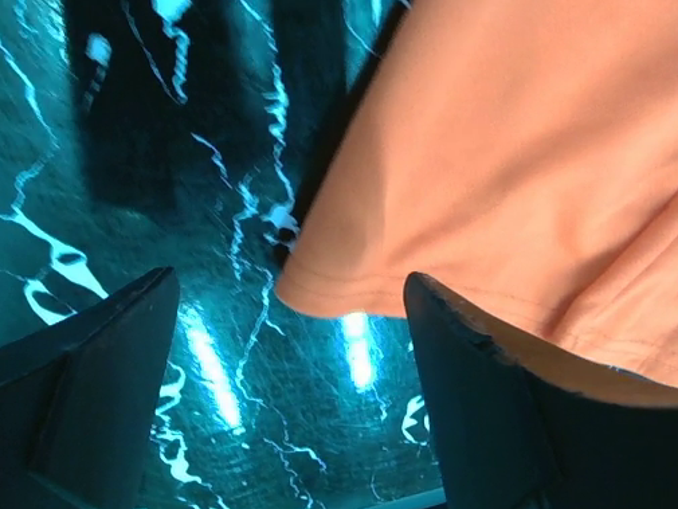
Check the distance from my fingertips to the orange t-shirt seen at (510, 129). (in centimetres) -> 8.2
